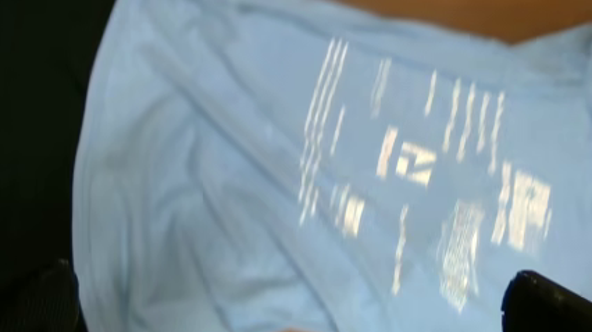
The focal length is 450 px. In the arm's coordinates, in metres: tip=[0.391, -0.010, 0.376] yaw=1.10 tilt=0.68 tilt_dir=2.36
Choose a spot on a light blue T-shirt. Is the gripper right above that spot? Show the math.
Light blue T-shirt: at (345, 160)
Spot straight below the gripper: (203, 225)
Offset right in the picture ~ 0.153 m
Offset up in the picture ~ 0.071 m
Picture right, in the arm's axes = (cos(yaw), sin(yaw)) = (cos(1.10), sin(1.10)) = (0.454, 0.891)
Picture up, in the arm's axes = (-sin(yaw), cos(yaw)) = (-0.891, 0.454)
Move = offset right * picture right + offset up * picture up = 0.153 * (0.454, 0.891) + 0.071 * (-0.891, 0.454) = (0.006, 0.169) m
Goal = tip + move = (0.391, -0.010) + (0.006, 0.169) = (0.397, 0.159) m
Length of the move = sqrt(0.006**2 + 0.169**2) = 0.169 m
Lined up (within 0.02 m)? 0.169 >= 0.02, so no
